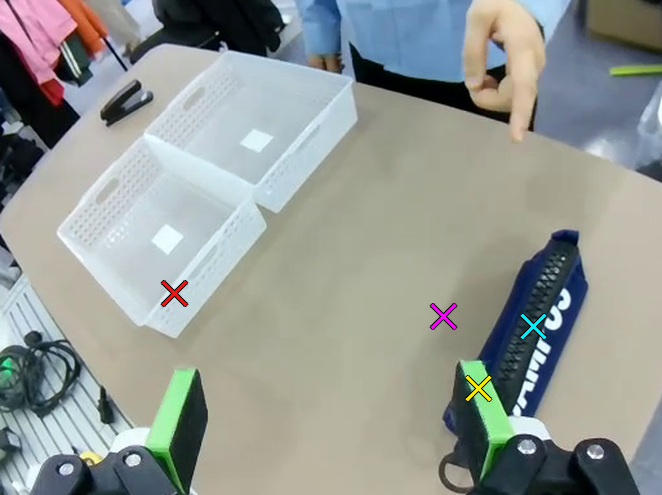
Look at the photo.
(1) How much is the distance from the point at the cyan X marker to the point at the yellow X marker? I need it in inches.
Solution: 10.4in
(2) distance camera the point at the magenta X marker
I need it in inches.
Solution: 19.0in
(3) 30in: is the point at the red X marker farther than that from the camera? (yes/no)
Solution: No
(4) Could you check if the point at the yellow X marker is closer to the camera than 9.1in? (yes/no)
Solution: Yes
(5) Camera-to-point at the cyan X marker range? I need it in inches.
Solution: 14.1in
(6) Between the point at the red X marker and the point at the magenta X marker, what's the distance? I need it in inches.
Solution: 11.9in
